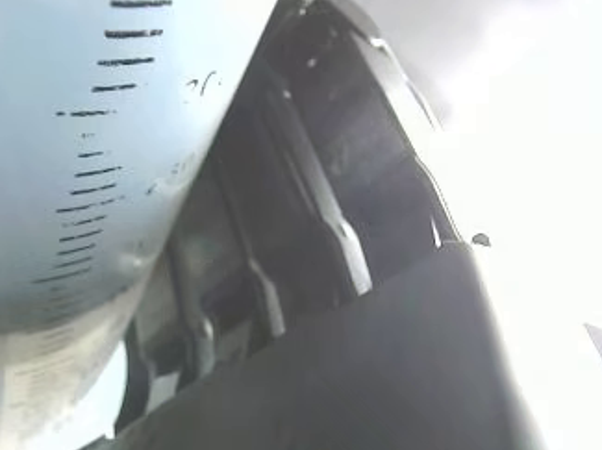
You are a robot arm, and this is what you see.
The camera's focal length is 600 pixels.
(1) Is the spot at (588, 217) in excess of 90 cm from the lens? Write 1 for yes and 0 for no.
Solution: 0
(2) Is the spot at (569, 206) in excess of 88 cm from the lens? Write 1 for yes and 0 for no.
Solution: 0
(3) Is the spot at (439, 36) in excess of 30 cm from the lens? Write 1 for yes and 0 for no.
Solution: 1
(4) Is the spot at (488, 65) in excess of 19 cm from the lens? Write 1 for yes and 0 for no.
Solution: 1
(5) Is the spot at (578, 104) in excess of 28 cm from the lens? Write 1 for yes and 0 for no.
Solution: 1
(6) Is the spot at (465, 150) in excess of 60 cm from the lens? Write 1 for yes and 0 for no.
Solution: 0
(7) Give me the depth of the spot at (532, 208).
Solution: 48.4 cm
